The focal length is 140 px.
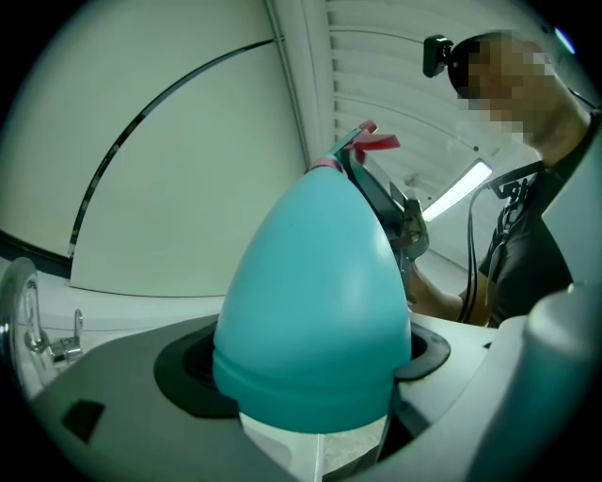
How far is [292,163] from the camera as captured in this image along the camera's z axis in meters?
1.68

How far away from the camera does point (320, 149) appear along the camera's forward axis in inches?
66.91

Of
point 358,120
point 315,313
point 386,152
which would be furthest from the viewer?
point 386,152

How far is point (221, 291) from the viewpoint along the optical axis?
4.897 feet

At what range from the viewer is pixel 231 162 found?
0.96 metres

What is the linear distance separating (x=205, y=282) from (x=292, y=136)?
1.84m

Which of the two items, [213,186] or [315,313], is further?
[213,186]

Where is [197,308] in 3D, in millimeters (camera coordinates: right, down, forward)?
(-994, 620, 1052)

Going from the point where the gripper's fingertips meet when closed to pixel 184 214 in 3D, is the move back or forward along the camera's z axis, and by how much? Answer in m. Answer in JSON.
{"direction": "forward", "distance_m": 0.689}

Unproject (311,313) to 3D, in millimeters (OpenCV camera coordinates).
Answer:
(4, 39, 73)

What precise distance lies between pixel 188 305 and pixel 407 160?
286.2 centimetres

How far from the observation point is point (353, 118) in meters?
1.32

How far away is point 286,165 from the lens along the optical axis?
62.87 inches

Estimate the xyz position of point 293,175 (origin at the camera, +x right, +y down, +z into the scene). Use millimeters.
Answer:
(-154, -904, 1854)

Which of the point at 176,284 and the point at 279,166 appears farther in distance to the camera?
the point at 279,166

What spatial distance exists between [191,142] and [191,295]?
125.5 centimetres

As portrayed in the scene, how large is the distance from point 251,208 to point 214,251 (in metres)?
0.57

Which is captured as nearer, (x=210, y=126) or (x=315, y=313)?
(x=315, y=313)

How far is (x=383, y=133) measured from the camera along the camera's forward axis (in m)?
1.31

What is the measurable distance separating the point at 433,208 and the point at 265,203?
6.813 ft

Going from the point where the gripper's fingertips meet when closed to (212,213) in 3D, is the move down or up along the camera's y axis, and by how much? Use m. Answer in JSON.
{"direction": "up", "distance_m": 0.276}

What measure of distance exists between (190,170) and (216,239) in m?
0.63

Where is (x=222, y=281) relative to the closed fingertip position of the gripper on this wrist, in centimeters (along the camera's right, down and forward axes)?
(-94.1, 39.9, 133.4)

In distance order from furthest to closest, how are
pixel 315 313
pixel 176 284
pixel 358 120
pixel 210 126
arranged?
1. pixel 358 120
2. pixel 176 284
3. pixel 210 126
4. pixel 315 313

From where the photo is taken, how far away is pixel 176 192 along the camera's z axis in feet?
2.25

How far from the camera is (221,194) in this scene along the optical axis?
1.01 m

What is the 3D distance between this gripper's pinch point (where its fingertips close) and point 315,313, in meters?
0.04
